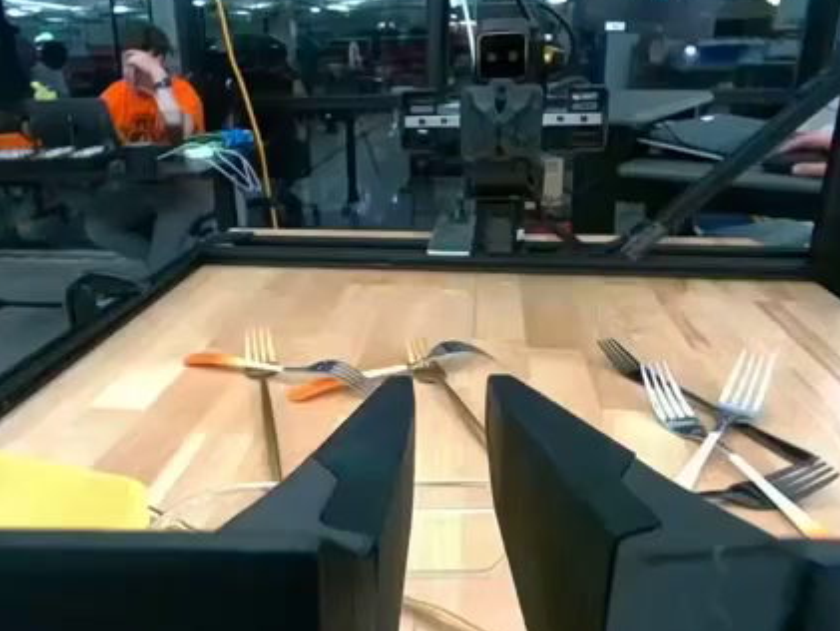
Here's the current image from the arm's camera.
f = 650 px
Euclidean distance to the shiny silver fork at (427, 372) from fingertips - 0.415 m
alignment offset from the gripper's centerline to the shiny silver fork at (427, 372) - right by 0.021 m and down by 0.186 m
